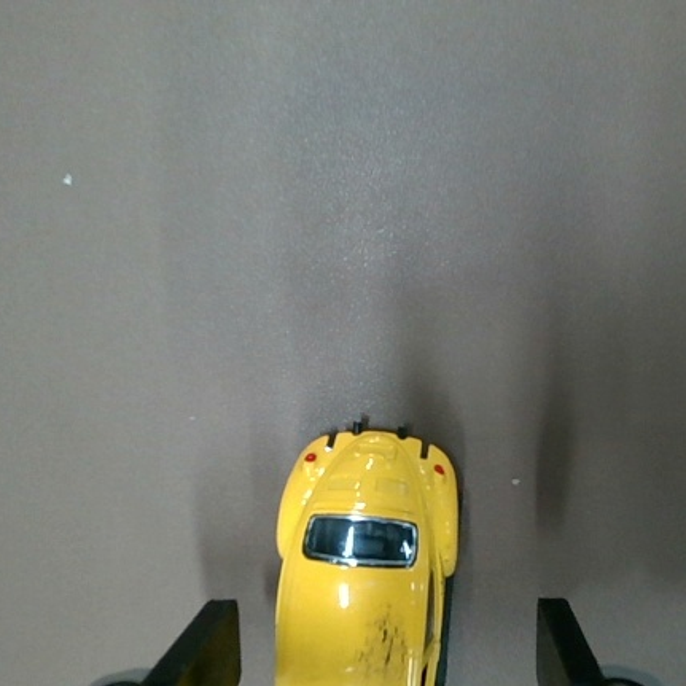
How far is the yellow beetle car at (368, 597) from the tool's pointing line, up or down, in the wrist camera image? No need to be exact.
up 2 cm
